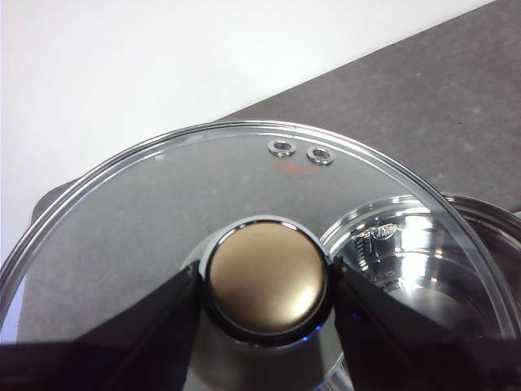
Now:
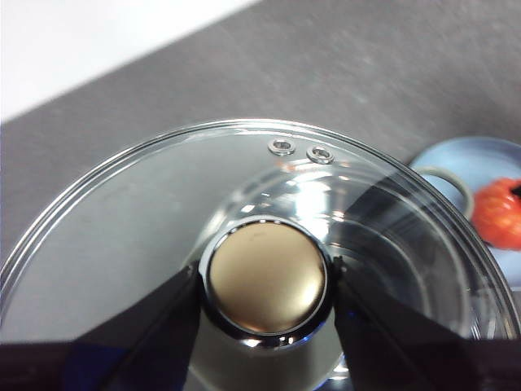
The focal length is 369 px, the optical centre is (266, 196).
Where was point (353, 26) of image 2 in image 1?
[464, 79]
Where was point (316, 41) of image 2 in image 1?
[424, 91]
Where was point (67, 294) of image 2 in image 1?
hidden
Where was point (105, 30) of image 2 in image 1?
[238, 77]
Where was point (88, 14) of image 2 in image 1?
[227, 64]
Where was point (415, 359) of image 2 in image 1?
on the gripper
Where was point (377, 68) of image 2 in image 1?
[486, 119]
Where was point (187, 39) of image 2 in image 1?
[303, 86]
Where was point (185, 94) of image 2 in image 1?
hidden
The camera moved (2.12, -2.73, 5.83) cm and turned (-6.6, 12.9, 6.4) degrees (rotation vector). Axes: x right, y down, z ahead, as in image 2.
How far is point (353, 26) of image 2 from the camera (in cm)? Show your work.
Same point in image 1: (464, 79)
Lens distortion: small
Corrected for the turn = (464, 79) rotated by (6.6, -12.9, -6.4) degrees = (358, 26)
Parallax in x = 358 - 353 = 5 px, too small to triangulate
Estimated depth ≈ 68.1 cm
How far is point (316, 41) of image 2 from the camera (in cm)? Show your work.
Same point in image 1: (424, 91)
Lens distortion: small
Corrected for the turn = (424, 91) rotated by (6.6, -12.9, -6.4) degrees = (323, 39)
Parallax in x = 323 - 316 = 7 px, too small to triangulate
Estimated depth ≈ 67.2 cm
